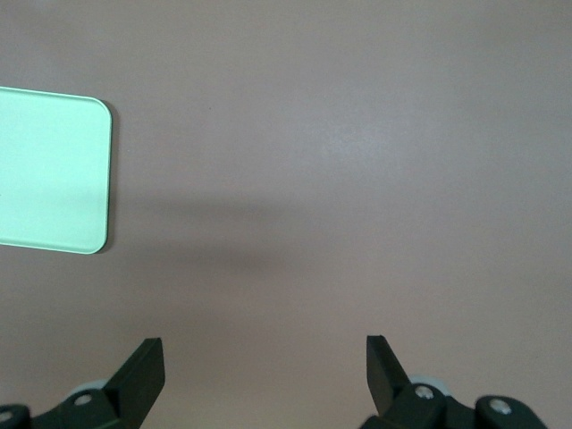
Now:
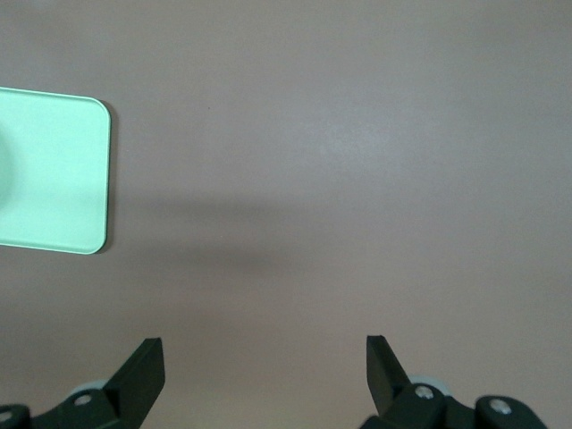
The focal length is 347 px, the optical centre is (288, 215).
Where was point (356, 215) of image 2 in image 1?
[357, 216]
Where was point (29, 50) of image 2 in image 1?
[30, 49]
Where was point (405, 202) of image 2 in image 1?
[406, 202]
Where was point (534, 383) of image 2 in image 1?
[534, 384]
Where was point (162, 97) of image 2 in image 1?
[163, 97]
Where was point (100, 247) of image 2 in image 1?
[101, 246]
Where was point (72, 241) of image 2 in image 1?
[73, 241]
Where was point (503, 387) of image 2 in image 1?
[503, 387]
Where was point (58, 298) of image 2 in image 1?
[58, 298]
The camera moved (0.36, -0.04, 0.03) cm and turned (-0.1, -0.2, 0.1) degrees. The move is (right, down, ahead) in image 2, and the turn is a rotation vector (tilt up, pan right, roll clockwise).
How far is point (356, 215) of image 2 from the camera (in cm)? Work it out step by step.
Match in image 1: (357, 216)
Lens distortion: small
Corrected for the turn = (357, 216) rotated by (0.1, 0.2, -0.1) degrees = (358, 215)
Disparity in x = 358 - 356 = 2 px, too small to triangulate
Depth by eye ≈ 59.0 cm
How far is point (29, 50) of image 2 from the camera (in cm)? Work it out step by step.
Match in image 1: (30, 49)
Lens distortion: small
Corrected for the turn = (30, 49) rotated by (0.1, 0.2, -0.1) degrees = (31, 49)
Disparity in x = 31 - 29 = 2 px, too small to triangulate
Depth by eye ≈ 56.2 cm
